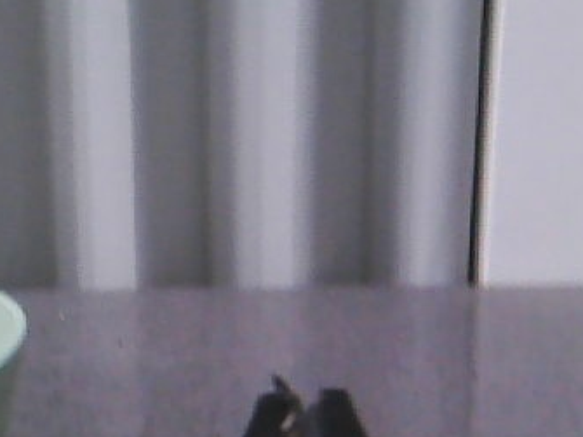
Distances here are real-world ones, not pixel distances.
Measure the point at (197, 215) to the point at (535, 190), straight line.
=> Around 273 mm.
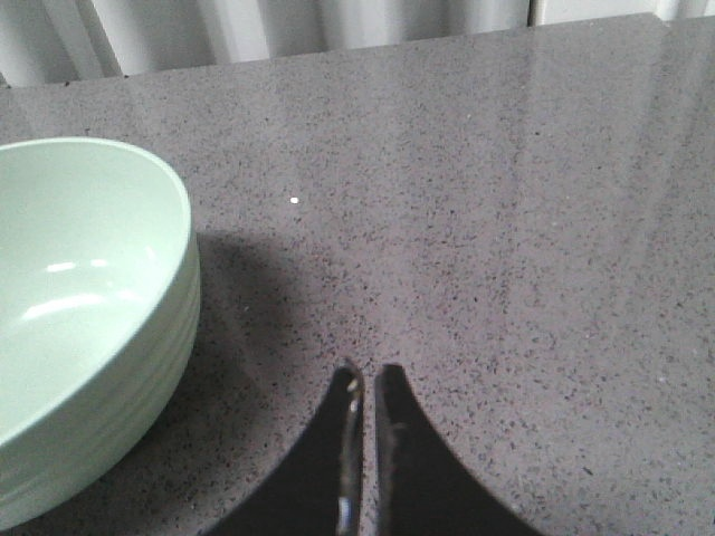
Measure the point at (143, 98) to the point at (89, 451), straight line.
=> Around 423 mm.
